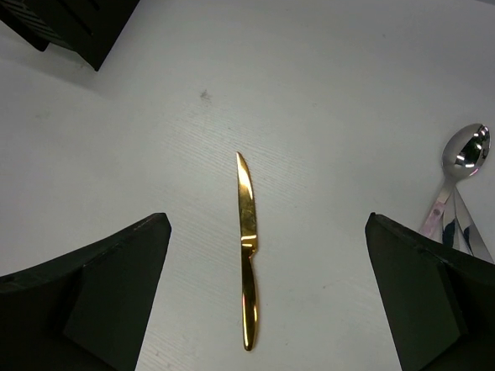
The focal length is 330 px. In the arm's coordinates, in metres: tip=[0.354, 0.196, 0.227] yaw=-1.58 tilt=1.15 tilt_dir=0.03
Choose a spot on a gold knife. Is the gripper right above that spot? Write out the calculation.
Gold knife: pixel (247, 252)
Spot straight below the gripper: (289, 253)
Error right in the image ~ -0.046 m
Error up in the image ~ 0.001 m
Image right, in the arm's axes = (cos(yaw), sin(yaw)) = (cos(-1.58), sin(-1.58)) = (-0.009, -1.000)
Image up, in the arm's axes = (-sin(yaw), cos(yaw)) = (1.000, -0.009)
Move = error right * image right + error up * image up = -0.046 * (-0.009, -1.000) + 0.001 * (1.000, -0.009) = (0.001, 0.046) m
Target = tip + move = (0.354, 0.196) + (0.001, 0.046) = (0.355, 0.242) m
Distance to move = sqrt(0.001**2 + 0.046**2) = 0.046 m
Lined up (within 0.02 m)? 0.046 >= 0.02, so no
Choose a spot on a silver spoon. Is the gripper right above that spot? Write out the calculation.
Silver spoon: pixel (466, 154)
Spot straight below the gripper: (289, 253)
Error right in the image ~ 0.190 m
Error up in the image ~ 0.098 m
Image right, in the arm's axes = (cos(yaw), sin(yaw)) = (cos(-1.58), sin(-1.58)) = (-0.009, -1.000)
Image up, in the arm's axes = (-sin(yaw), cos(yaw)) = (1.000, -0.009)
Move = error right * image right + error up * image up = 0.190 * (-0.009, -1.000) + 0.098 * (1.000, -0.009) = (0.096, -0.191) m
Target = tip + move = (0.354, 0.196) + (0.096, -0.191) = (0.450, 0.005) m
Distance to move = sqrt(0.096**2 + (-0.191)**2) = 0.214 m
Lined up (within 0.02 m)? 0.214 >= 0.02, so no
